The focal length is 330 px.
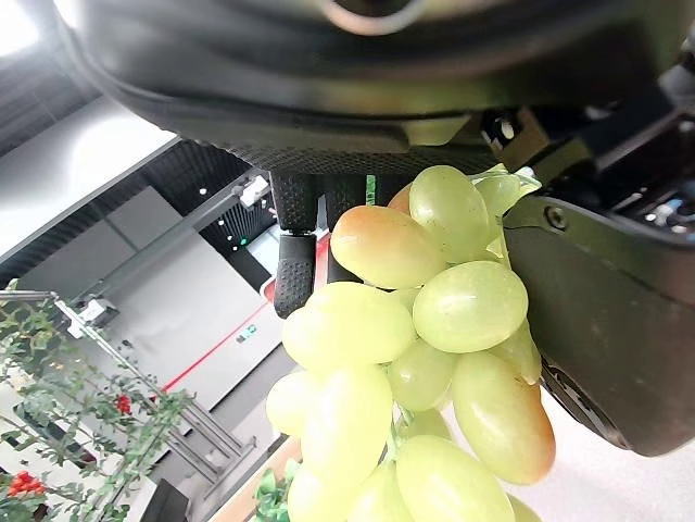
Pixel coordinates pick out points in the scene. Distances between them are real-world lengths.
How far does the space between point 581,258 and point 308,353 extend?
0.062 metres

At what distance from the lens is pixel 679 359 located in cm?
5.2

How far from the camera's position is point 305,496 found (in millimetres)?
81

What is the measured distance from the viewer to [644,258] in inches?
1.89

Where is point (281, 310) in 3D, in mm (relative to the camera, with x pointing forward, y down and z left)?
(137, 16, 35)

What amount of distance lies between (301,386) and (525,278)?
0.206 feet

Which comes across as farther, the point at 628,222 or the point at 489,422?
the point at 489,422

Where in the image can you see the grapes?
(434, 315)

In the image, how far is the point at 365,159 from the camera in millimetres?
86

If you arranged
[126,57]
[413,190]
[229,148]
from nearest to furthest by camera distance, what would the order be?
[126,57] < [229,148] < [413,190]

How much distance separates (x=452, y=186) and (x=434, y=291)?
28 mm

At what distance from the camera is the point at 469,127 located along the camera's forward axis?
0.228 feet

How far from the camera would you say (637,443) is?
6.6 centimetres

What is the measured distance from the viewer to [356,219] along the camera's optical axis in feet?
0.269

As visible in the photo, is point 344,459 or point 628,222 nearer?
point 628,222

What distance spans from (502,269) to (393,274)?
0.025 meters

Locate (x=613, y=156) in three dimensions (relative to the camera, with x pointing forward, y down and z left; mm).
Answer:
(50, -17, -37)

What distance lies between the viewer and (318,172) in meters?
0.102
